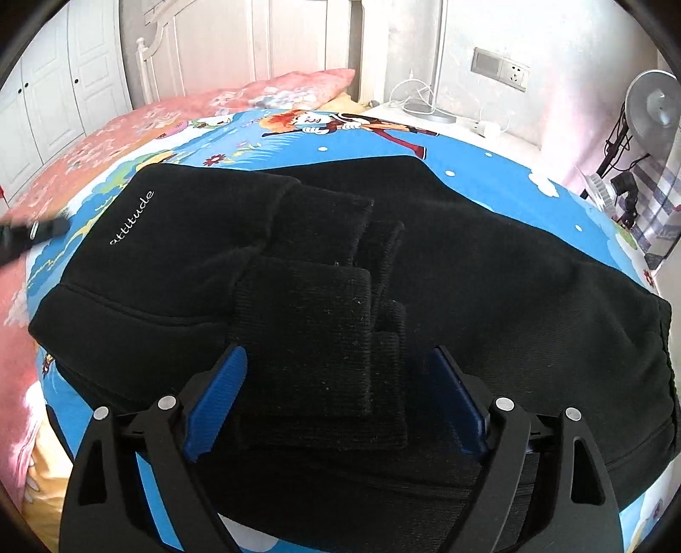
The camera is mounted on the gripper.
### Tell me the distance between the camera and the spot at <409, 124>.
0.527 m

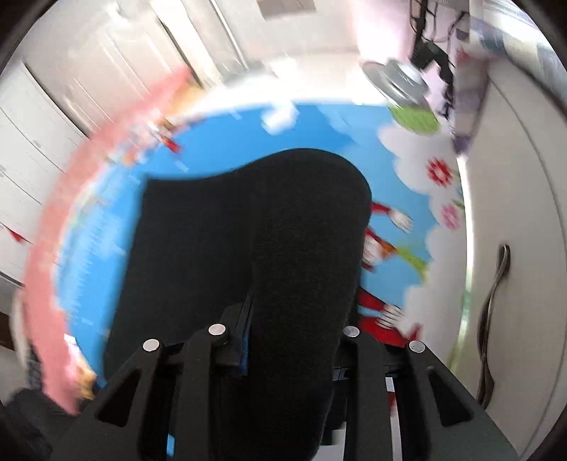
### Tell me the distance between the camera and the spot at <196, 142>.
0.387 m

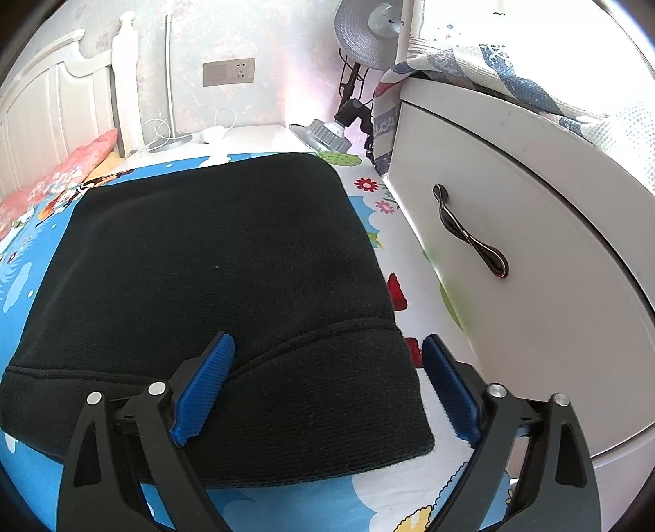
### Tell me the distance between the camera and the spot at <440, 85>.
0.189 m

